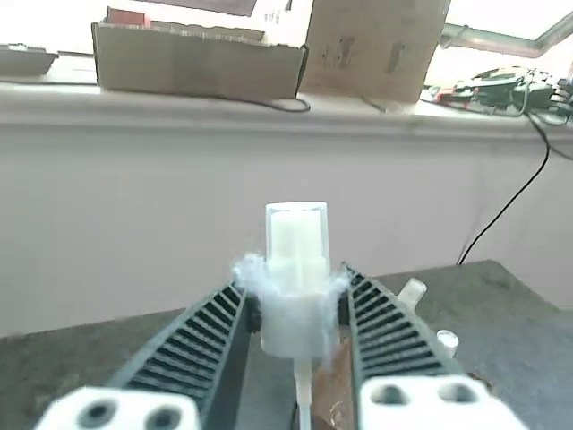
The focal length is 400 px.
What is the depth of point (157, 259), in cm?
46.3
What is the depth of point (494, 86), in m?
0.55
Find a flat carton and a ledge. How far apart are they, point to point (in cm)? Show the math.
Flat carton: pixel (197, 61), depth ≈ 34.7 cm
Ledge: pixel (179, 101), depth ≈ 36.1 cm
Gap across the image ≈ 3.6 cm
Depth gap = 36.1 - 34.7 = 1.4 cm
Straight-line distance = √(gap across the image² + depth gap²) = √(3.6² + 1.4²) = 3.9 cm
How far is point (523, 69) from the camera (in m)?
0.58
